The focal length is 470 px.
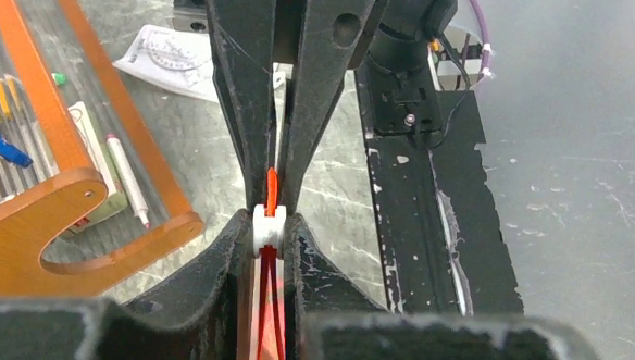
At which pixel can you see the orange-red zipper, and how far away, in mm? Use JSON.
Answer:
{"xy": [270, 187], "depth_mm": 143}

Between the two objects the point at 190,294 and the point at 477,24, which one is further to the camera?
the point at 477,24

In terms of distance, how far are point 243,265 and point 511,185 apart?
0.416 meters

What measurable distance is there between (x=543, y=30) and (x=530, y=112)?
0.392 feet

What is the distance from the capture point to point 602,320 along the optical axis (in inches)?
16.29

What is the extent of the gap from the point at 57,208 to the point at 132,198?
140mm

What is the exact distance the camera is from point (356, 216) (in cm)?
45.2

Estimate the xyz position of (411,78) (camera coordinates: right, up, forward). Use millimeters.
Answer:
(100, 108, 505)

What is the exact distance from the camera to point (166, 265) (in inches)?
16.87

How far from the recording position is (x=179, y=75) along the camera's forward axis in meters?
0.516

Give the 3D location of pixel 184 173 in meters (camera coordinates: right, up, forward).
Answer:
(-0.135, 0.007, 0.468)

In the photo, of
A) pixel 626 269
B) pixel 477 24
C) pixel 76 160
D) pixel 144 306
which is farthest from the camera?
pixel 477 24

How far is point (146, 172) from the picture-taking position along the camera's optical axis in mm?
445

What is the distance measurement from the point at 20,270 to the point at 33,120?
109mm

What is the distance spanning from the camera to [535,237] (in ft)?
1.453

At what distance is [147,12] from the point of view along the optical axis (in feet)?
1.836

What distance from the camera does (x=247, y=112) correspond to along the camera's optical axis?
136mm

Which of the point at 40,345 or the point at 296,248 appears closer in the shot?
the point at 40,345
